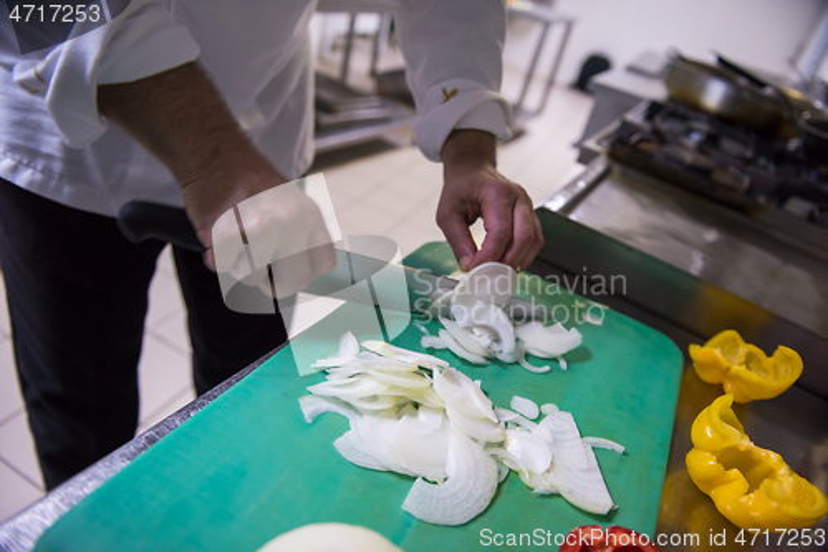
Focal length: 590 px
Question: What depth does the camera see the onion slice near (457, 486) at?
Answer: Roughly 38.1 cm.

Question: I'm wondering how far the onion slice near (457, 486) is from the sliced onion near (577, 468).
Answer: 9.5 cm or so.

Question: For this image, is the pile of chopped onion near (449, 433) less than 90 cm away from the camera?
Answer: Yes.

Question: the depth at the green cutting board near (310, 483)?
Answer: That's 38.1 cm.

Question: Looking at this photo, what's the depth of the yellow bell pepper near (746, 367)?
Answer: The depth is 51.5 cm.

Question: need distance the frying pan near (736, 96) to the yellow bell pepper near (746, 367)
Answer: Roughly 72.0 cm in a straight line.

